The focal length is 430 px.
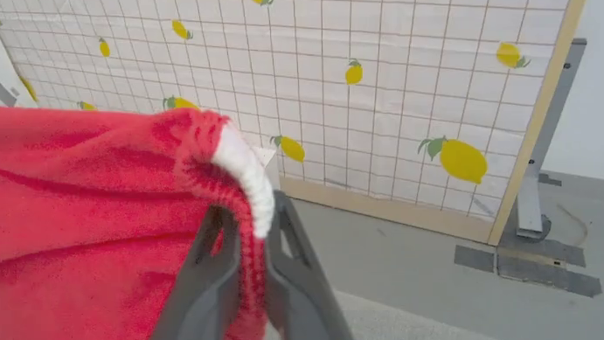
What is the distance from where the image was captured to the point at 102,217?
13.9 centimetres

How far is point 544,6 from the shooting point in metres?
0.624

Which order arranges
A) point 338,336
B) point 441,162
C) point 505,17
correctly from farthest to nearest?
1. point 441,162
2. point 505,17
3. point 338,336

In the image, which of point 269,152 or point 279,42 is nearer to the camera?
point 279,42

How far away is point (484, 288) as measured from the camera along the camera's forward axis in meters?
0.837

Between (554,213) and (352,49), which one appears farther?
(554,213)

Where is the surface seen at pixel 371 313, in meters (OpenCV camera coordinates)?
(0.067, 0.139, 0.435)

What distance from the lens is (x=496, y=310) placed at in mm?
804

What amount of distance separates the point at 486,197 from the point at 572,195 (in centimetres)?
26.3

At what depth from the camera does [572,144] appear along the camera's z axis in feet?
3.047

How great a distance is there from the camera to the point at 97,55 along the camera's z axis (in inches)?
38.44

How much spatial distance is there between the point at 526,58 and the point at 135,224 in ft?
2.235

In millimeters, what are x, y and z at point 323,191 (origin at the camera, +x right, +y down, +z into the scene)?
(48, 50, 993)

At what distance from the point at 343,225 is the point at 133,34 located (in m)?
0.623

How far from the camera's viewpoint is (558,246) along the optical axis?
0.897m

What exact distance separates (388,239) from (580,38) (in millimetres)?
490

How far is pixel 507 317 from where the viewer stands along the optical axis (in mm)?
794

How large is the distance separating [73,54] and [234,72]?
1.494ft

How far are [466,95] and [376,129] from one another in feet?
0.551

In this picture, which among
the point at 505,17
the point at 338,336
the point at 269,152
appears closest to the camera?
the point at 338,336

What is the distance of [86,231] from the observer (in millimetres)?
142

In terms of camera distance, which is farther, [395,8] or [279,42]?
[279,42]

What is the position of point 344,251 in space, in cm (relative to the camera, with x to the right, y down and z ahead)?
(8.7, 16.9, 92.0)
